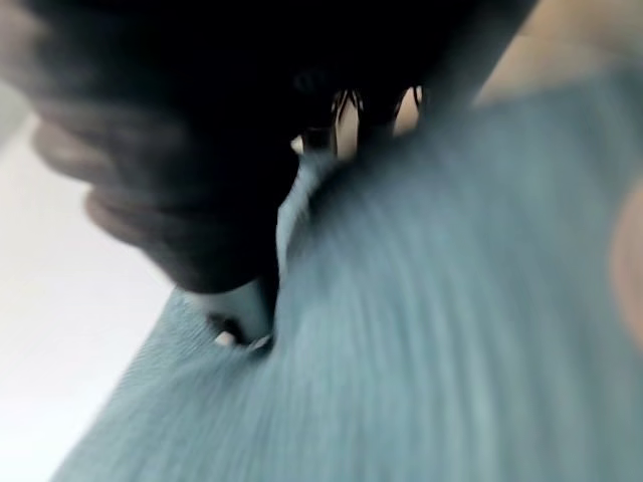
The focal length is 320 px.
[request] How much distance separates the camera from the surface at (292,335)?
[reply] 82 millimeters.
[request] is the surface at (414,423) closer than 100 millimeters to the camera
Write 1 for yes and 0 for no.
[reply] 1
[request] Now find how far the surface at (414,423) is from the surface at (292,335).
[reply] 34 millimeters.
